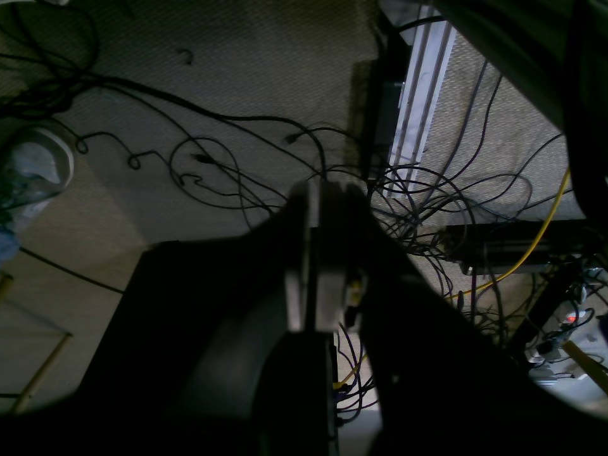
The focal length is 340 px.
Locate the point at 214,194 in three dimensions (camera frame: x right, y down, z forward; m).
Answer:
(-0.207, -0.077, 0.812)

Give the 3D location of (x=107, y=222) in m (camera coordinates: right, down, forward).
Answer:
(-0.504, -0.013, 0.907)

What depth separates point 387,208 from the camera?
2.690 feet

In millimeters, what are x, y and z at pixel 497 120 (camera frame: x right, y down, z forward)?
(387, -215, 670)

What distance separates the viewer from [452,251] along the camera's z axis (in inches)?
36.24

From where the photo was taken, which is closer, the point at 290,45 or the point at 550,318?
the point at 290,45

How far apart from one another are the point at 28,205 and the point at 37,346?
928mm

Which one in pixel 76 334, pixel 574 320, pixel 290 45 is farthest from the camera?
pixel 76 334

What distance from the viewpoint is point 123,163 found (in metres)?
0.77

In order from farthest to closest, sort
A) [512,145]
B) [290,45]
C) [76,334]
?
1. [76,334]
2. [512,145]
3. [290,45]

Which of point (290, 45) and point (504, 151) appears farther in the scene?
point (504, 151)

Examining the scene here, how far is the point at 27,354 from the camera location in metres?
1.44

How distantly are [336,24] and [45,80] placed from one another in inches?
21.29

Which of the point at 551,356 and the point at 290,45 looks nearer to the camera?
the point at 290,45

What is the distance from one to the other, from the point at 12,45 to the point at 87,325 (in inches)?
37.54

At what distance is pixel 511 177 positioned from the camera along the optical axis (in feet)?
2.50

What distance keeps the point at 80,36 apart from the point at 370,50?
484 millimetres

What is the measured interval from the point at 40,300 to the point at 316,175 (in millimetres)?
1029

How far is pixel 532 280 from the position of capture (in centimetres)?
102.0

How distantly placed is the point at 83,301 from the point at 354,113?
1042 mm

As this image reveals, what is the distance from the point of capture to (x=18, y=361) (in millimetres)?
1501

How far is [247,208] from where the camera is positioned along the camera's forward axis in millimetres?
831

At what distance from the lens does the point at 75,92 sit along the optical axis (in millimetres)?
660
